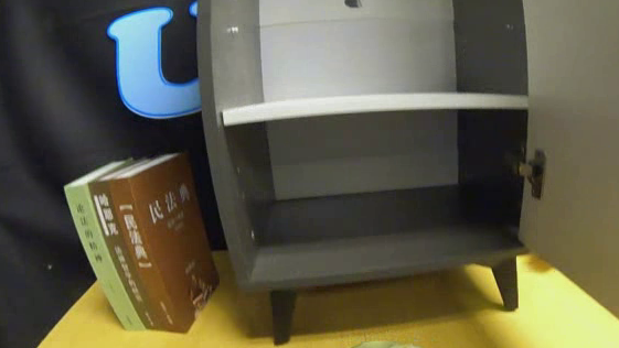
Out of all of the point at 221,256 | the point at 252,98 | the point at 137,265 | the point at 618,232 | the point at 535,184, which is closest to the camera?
the point at 618,232

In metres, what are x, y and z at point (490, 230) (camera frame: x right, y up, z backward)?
(0.239, -0.083, -0.417)

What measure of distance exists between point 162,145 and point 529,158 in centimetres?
72.4

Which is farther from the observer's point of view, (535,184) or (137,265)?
(137,265)

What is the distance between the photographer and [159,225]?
0.487 metres

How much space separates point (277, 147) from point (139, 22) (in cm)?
50.9

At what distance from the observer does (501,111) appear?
0.432 m

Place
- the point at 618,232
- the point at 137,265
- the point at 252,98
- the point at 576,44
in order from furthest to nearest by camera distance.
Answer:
1. the point at 252,98
2. the point at 137,265
3. the point at 576,44
4. the point at 618,232

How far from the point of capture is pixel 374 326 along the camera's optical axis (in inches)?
17.27

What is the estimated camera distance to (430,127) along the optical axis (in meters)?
0.623

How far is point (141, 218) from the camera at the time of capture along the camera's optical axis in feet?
1.464

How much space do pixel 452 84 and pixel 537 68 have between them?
0.313m

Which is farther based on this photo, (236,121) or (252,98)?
(252,98)

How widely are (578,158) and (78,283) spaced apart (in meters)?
1.101

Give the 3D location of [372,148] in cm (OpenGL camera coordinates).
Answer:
(11.3, 5.5, -63.6)

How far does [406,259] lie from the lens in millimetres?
380

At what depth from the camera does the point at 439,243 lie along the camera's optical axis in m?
0.403

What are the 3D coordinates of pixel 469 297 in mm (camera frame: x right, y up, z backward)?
(236, -210, -458)

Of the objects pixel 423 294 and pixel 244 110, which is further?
pixel 423 294

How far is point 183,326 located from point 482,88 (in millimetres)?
636

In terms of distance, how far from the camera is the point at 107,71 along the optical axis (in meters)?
0.707

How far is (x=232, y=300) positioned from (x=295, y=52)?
50.6 cm

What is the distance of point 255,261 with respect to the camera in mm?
426
